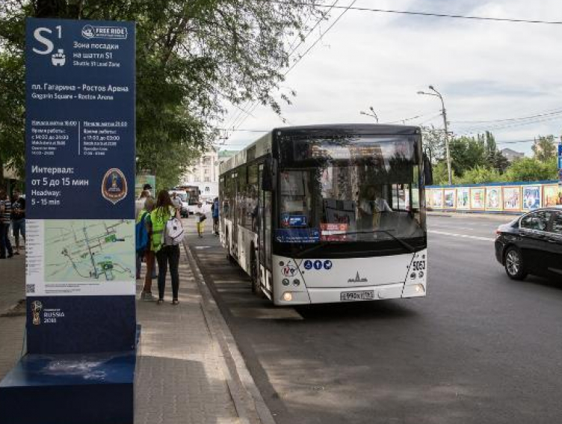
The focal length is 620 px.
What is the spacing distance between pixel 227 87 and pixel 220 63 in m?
1.47

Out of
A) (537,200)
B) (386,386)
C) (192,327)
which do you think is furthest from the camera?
(537,200)

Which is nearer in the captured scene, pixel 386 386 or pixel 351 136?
pixel 386 386

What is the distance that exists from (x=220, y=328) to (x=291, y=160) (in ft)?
8.54

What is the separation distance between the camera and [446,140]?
5149 centimetres

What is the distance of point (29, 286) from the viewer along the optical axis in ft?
17.2

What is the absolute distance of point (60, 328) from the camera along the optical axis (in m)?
5.35

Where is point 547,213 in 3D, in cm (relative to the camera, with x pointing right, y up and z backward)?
(514, -3, -1190)

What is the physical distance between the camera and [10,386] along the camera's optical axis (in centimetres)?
450

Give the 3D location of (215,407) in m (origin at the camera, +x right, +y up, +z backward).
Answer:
(-0.54, -1.61, -5.15)

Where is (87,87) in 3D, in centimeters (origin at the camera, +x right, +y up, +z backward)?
(-166, 106, -533)

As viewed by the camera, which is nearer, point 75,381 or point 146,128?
point 75,381

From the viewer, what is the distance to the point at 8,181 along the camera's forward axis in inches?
1154

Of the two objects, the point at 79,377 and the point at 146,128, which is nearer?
the point at 79,377

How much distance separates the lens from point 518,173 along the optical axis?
59.0 metres

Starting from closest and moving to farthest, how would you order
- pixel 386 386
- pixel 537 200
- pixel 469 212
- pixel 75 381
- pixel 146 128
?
1. pixel 75 381
2. pixel 386 386
3. pixel 146 128
4. pixel 537 200
5. pixel 469 212

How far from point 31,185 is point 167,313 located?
15.1 ft

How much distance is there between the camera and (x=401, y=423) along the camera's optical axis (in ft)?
16.4

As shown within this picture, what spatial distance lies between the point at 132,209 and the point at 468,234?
22291 mm

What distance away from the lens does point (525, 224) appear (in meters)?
12.4

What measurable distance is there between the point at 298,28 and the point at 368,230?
7.44 metres

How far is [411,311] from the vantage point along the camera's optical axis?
9.80 m

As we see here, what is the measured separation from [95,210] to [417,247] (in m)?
5.37
